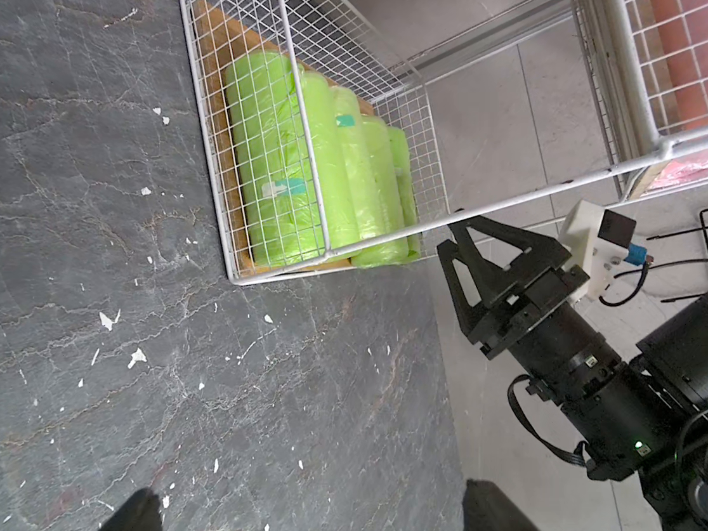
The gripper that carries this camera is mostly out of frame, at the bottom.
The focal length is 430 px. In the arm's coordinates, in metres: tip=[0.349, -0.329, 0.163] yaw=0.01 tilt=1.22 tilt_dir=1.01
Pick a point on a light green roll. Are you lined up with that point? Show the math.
Light green roll: pixel (399, 143)
Spot straight below the gripper: (14, 503)
Gap right in the image ≈ 0.266 m
Gap up in the image ≈ 0.324 m
Image right, in the arm's axes = (cos(yaw), sin(yaw)) = (cos(0.01), sin(0.01)) = (1.000, 0.010)
Image up, in the arm's axes = (-sin(yaw), cos(yaw)) = (-0.010, 1.000)
Move = gap right × image right + gap up × image up = 0.266 × (1.000, 0.010) + 0.324 × (-0.010, 1.000) = (0.263, 0.327) m
Goal = tip + move = (0.349, -0.329) + (0.263, 0.327) = (0.612, -0.002) m
Distance to move = √(0.263² + 0.327²) = 0.420 m
Lined up (within 0.02 m)? 0.420 ≥ 0.02, so no
